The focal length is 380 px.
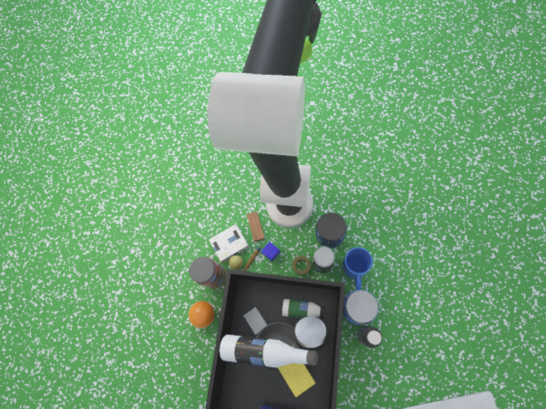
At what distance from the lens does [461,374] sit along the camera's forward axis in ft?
3.197

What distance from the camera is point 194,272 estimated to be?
0.976 metres

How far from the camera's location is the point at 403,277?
106.0cm

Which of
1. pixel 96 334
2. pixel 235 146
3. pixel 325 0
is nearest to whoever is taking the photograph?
pixel 235 146

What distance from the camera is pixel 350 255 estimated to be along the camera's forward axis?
1.088m

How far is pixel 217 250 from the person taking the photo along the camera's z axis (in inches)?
43.43

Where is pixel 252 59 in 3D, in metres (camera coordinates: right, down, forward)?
(-0.028, -0.207, 0.545)

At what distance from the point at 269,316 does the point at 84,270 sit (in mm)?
574

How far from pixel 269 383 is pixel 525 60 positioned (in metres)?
1.258

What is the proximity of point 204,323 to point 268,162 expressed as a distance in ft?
1.898

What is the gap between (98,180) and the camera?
1.242 metres

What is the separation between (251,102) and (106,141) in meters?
0.968

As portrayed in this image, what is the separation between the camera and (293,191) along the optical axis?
894mm

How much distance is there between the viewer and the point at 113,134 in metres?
1.289

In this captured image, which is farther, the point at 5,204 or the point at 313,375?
the point at 5,204

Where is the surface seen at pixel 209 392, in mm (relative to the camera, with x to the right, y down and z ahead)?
(-150, 445, 908)

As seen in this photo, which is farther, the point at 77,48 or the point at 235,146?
the point at 77,48
